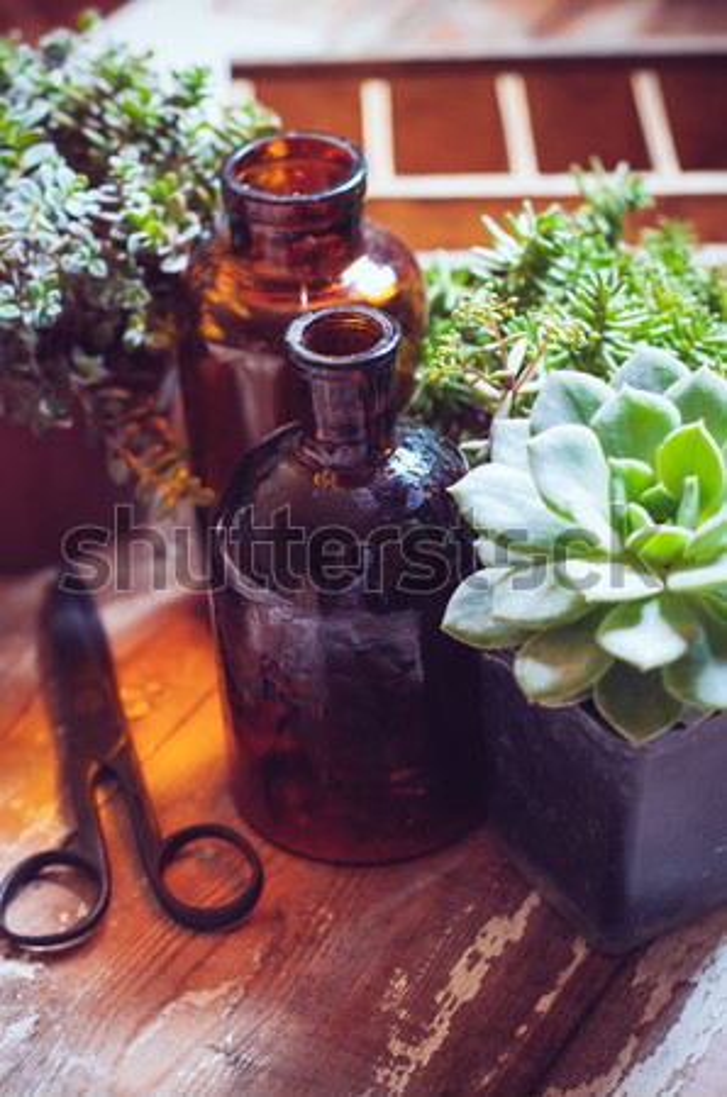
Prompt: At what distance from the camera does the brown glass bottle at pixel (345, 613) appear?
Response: 65.3 cm.

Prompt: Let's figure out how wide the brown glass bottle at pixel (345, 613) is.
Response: 6.5 cm.

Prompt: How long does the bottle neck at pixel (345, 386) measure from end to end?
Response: 4.6 cm.

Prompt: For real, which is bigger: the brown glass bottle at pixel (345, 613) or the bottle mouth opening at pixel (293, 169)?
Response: The brown glass bottle.

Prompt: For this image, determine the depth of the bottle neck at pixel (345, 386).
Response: 63.3 cm.

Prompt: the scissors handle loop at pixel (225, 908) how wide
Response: 3.3 cm.

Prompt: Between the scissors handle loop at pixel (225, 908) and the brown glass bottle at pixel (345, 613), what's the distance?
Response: 9.8 cm.

